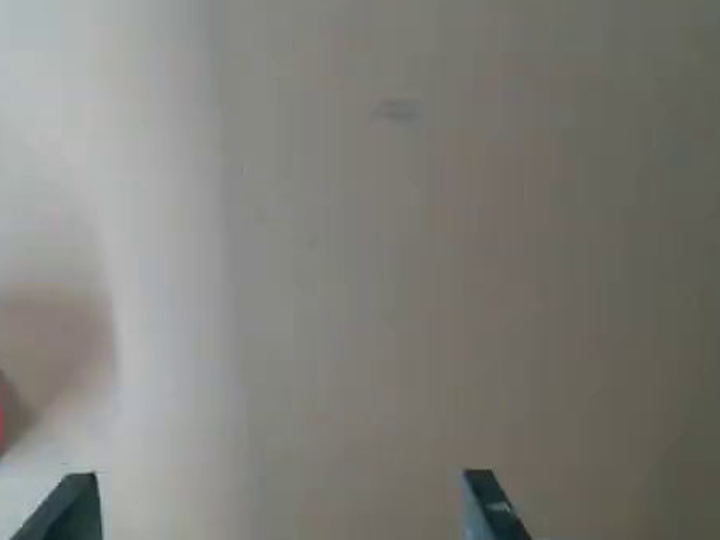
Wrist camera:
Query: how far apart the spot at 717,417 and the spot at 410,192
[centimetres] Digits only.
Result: 39.6
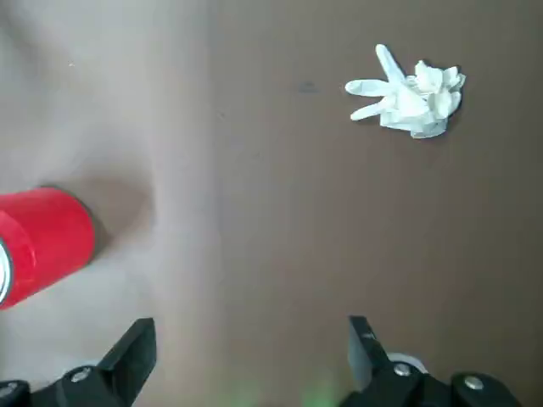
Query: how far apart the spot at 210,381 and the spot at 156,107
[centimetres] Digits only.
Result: 58.5
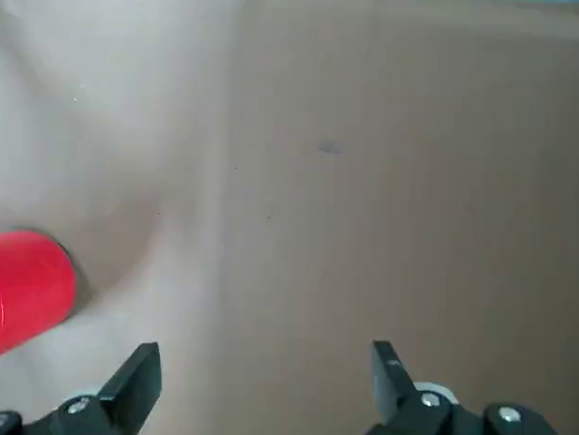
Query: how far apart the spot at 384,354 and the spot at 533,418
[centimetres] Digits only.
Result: 4.8
